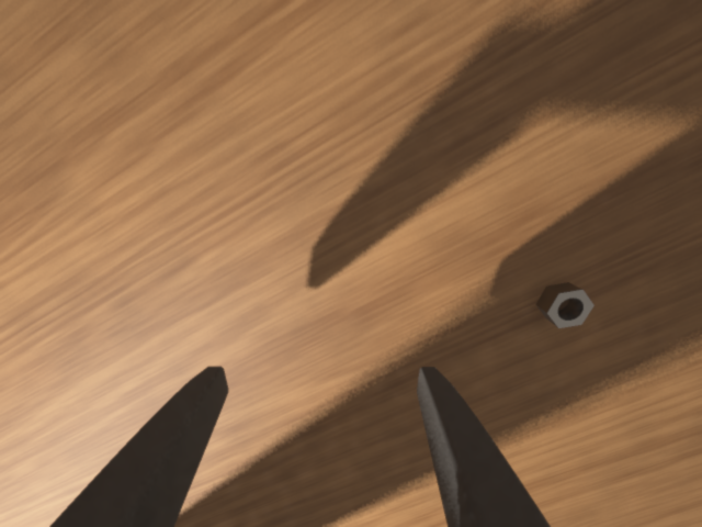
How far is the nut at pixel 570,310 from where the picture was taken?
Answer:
Estimated at 15.0 cm.
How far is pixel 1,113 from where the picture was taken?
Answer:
Estimated at 13.1 cm.
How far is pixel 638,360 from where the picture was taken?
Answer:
Estimated at 16.3 cm.
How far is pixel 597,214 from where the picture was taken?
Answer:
Estimated at 13.9 cm.
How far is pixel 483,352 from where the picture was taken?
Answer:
Estimated at 16.3 cm.
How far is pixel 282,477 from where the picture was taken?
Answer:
Estimated at 19.4 cm.
